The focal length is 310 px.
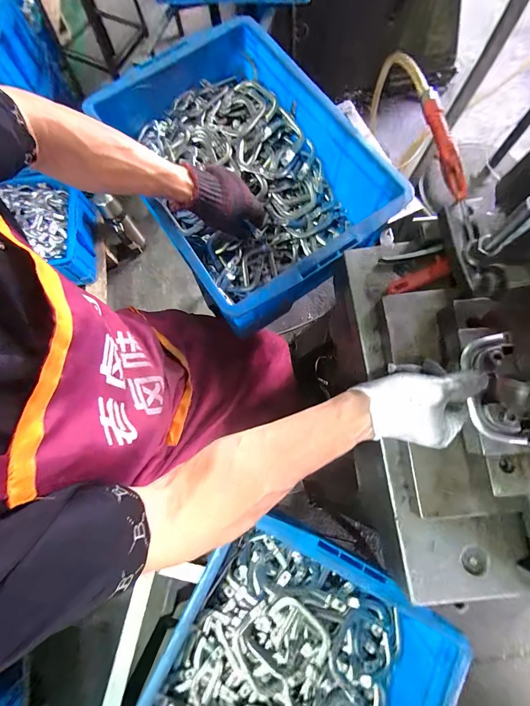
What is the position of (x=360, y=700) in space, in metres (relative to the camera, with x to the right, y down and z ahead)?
(0.142, 0.514, 0.459)

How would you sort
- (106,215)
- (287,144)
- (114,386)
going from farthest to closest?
(106,215) > (287,144) > (114,386)

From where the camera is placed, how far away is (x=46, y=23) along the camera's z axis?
4.604 ft

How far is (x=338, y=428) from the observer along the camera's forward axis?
288mm

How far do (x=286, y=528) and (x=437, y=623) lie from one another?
224 millimetres

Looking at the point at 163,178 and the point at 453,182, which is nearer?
the point at 453,182

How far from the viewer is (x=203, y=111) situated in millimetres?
587

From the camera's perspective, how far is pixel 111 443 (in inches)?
12.59

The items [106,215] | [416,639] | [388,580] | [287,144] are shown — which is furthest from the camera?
[106,215]

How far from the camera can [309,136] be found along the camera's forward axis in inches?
23.16

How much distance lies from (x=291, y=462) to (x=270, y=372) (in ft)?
1.335

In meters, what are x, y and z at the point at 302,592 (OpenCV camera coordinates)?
(0.062, 0.392, 0.508)

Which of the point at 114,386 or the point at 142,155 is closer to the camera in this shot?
the point at 114,386

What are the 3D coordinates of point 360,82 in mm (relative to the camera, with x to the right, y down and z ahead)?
(514, -1450, 1666)

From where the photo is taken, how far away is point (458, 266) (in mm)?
399

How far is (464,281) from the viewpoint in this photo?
1.278 feet

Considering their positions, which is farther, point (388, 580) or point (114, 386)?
point (388, 580)

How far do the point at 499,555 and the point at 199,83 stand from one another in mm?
892

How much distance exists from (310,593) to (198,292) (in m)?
1.123

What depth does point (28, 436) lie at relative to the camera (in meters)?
0.208

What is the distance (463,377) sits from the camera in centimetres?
28.6

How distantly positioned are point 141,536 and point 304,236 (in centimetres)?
54.5

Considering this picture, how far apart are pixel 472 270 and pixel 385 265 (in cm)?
10.3
